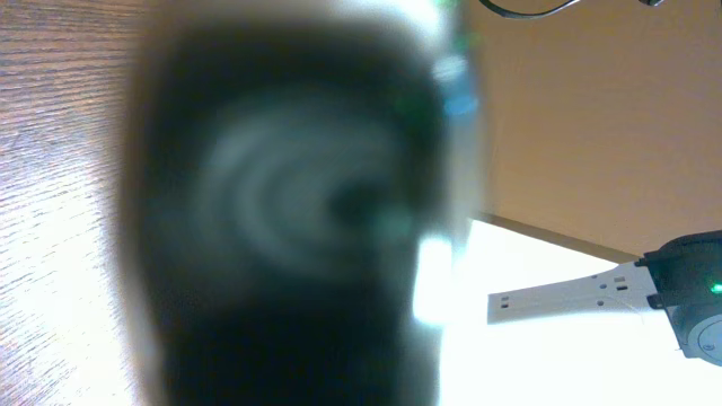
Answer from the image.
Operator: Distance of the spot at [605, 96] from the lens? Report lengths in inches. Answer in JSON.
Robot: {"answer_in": 27.7}
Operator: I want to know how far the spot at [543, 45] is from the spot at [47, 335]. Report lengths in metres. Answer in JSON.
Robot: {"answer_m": 0.820}
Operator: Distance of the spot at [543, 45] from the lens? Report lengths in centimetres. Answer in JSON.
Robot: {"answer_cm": 70.6}
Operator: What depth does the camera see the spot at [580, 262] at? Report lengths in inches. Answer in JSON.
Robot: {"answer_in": 33.3}
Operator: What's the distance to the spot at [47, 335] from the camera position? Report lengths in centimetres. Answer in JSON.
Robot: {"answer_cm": 12.9}
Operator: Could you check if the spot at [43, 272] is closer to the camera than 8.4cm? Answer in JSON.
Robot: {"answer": false}
